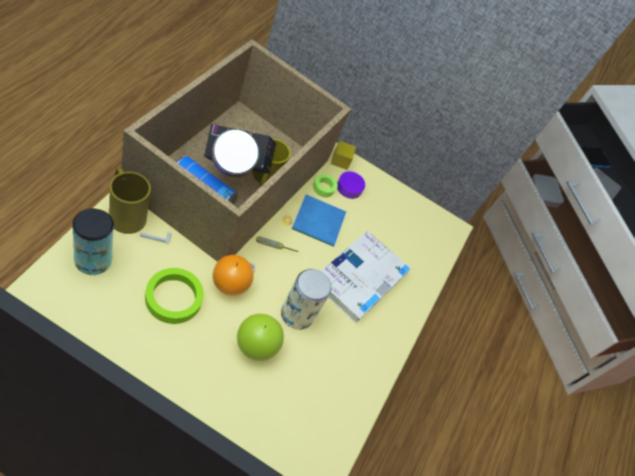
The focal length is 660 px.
Tell me which of the tile at (318, 220) and pixel (237, 264) sits nearer to the lens.
Answer: I'd say pixel (237, 264).
Pixel (602, 141) or pixel (365, 252): which one is farther away from the camera?
Answer: pixel (602, 141)
Is the camera closer to pixel (228, 73) than to pixel (28, 224)? (yes/no)
Answer: Yes
How far is the can at (235, 153) from me, looking through this camera? Measure in m.
Answer: About 1.21 m from the camera.
From this vantage point, how far off is pixel (542, 231)? Measure in m.
Answer: Depth: 2.01 m.
